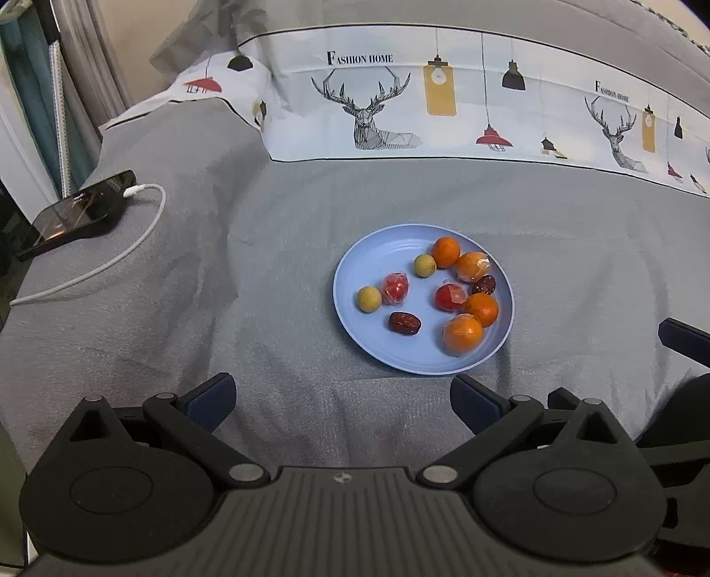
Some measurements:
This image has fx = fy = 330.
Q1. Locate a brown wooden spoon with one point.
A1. Not found

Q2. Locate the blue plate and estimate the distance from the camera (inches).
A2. (355, 271), 14.6 inches

